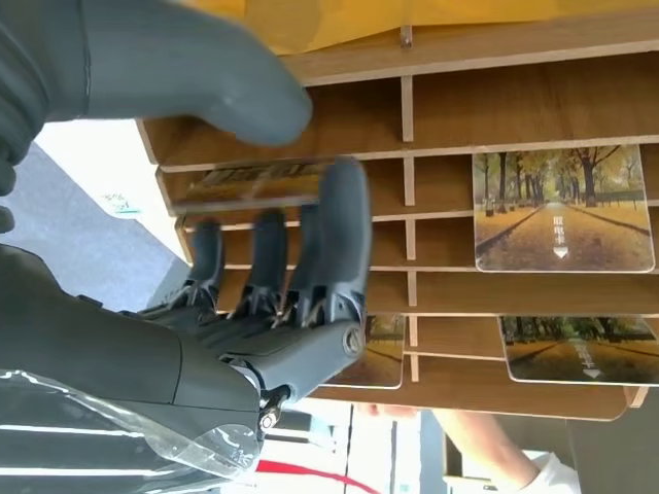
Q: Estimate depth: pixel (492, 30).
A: That's 13 centimeters.
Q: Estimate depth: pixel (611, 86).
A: That's 14 centimeters.
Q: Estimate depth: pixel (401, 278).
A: That's 19 centimeters.
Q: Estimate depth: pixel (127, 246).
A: That's 205 centimeters.
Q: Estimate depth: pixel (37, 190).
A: That's 171 centimeters.
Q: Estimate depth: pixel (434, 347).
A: That's 20 centimeters.
